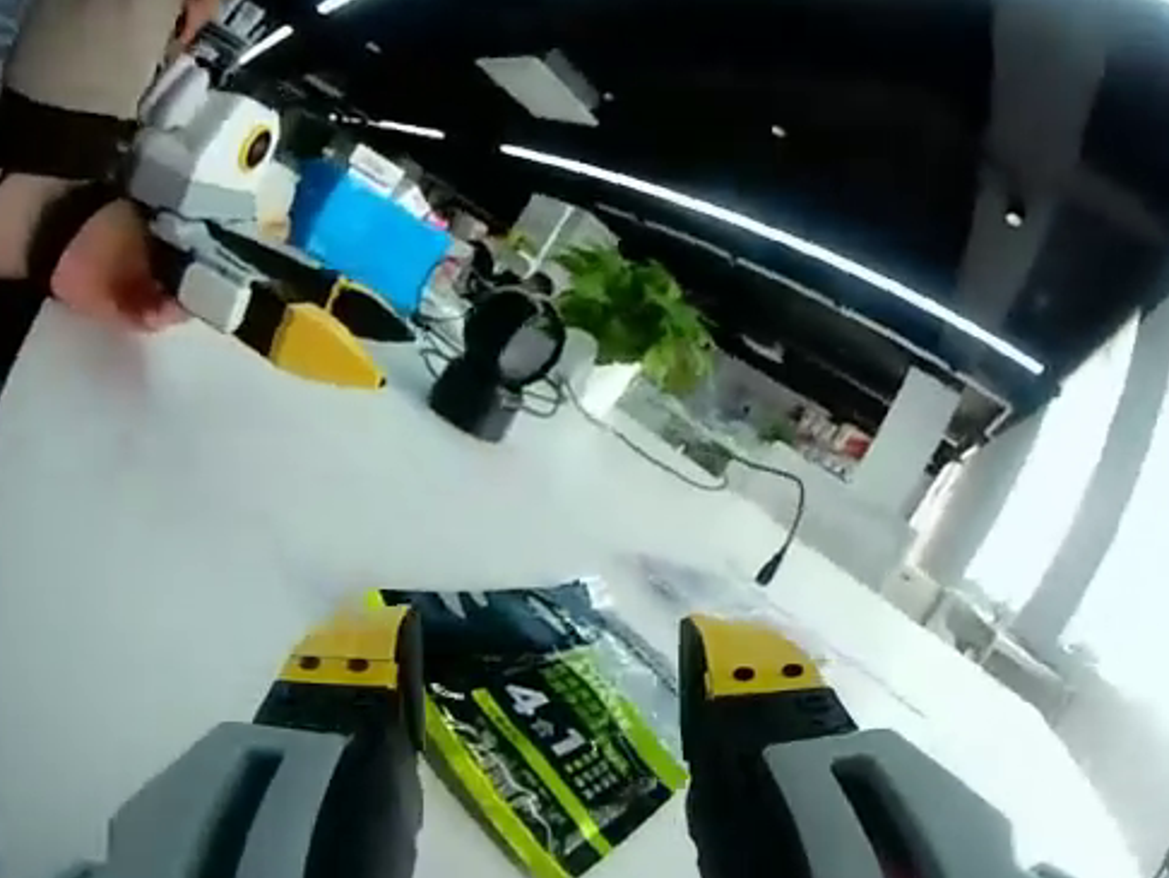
(1) How wide should I open the fingers to get around the green plant at (x=624, y=301)? Use inches. Return JSON.
Solution: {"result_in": 7.0}
(2) Need to know how long the green plant at (x=624, y=301) is before moving on. Use inches. Return JSON.
Solution: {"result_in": 13.2}
(3) Distance from the blue box at (x=357, y=229) to the green plant at (x=624, y=301)? Use inches. Return JSON.
Solution: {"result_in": 18.6}
(4) Work out how far the green plant at (x=624, y=301) is from the camera's viewpoint. Use inches. Return JSON.
Solution: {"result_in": 35.3}
